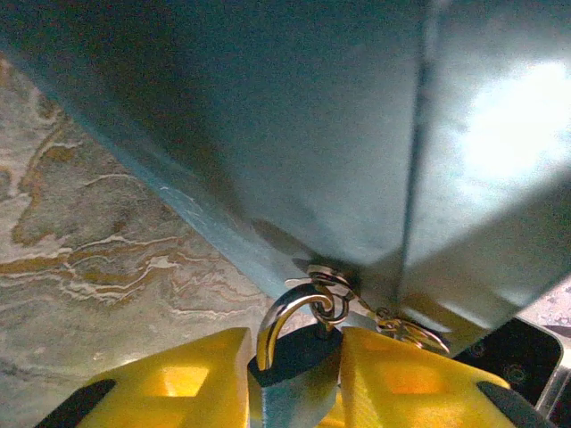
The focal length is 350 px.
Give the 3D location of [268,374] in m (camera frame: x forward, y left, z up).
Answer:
(0.070, 0.003, -0.032)

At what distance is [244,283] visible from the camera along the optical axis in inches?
5.63

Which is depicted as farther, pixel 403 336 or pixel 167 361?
pixel 403 336

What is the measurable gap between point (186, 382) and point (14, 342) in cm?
3.3

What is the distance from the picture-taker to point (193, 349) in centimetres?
7.6

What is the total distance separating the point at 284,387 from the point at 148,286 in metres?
0.047

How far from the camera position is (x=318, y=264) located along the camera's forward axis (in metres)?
0.084

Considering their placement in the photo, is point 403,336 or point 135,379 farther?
point 403,336

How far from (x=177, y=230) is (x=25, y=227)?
0.040 metres

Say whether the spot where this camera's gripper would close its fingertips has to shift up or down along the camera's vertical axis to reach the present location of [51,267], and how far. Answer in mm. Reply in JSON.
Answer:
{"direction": "up", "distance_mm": 24}

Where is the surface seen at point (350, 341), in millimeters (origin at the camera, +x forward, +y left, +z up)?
(79, -15, -29)

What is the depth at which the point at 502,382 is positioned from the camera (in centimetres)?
6.2

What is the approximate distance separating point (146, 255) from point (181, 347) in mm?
26

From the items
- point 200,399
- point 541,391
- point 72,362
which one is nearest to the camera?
point 200,399

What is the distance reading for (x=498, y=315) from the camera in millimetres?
67

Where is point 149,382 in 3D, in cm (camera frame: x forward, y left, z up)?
(6.5, 2.5, -3.2)

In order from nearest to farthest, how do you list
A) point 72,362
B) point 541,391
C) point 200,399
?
1. point 200,399
2. point 72,362
3. point 541,391

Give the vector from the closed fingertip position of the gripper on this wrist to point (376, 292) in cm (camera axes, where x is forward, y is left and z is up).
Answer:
(-1.0, -2.0, 1.6)

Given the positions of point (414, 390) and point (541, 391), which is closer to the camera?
point (414, 390)

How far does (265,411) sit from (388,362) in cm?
2.6

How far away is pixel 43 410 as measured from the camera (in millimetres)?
77

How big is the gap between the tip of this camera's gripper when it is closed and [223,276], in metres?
0.044

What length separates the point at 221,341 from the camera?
0.264 feet

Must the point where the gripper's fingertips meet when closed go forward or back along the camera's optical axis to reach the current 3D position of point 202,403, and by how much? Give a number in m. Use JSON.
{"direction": "back", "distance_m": 0.036}

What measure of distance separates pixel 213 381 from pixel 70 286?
37 millimetres

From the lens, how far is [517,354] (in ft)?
0.408

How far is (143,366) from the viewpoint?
0.226 ft
